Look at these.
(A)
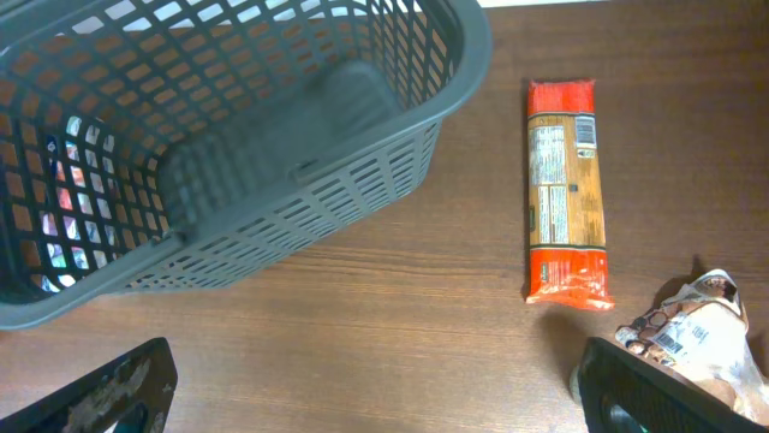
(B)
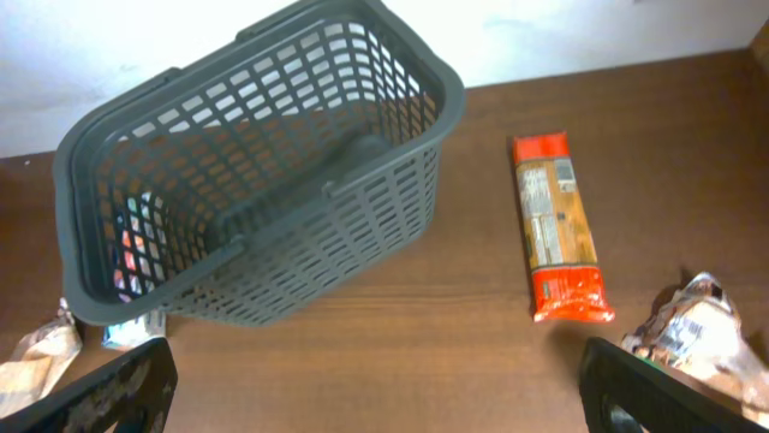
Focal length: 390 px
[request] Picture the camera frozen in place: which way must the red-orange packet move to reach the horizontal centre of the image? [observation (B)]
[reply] left
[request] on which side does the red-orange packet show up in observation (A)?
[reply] right
